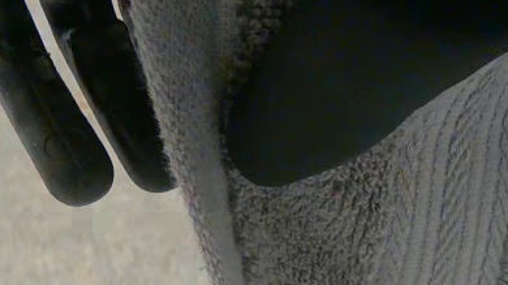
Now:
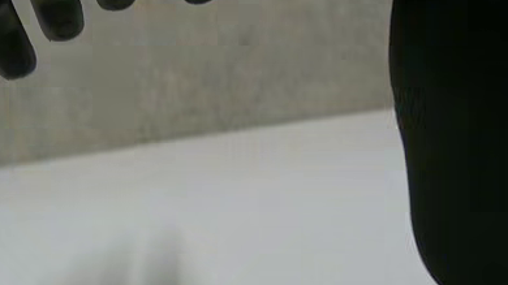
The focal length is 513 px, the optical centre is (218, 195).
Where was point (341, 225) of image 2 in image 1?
out of view
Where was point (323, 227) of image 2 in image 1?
out of view
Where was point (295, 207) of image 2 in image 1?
out of view
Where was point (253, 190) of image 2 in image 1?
out of view
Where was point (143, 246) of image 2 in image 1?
out of view
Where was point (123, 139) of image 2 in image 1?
out of view
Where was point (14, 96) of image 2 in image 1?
out of view
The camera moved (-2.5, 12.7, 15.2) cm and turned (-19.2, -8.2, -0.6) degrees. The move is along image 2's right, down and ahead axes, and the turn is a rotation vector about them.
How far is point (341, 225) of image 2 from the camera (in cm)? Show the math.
Match in image 1: out of view, so can't triangulate
Estimated depth ≈ 32.4 cm
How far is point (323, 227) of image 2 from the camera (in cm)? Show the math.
Match in image 1: out of view, so can't triangulate
Estimated depth ≈ 32.8 cm
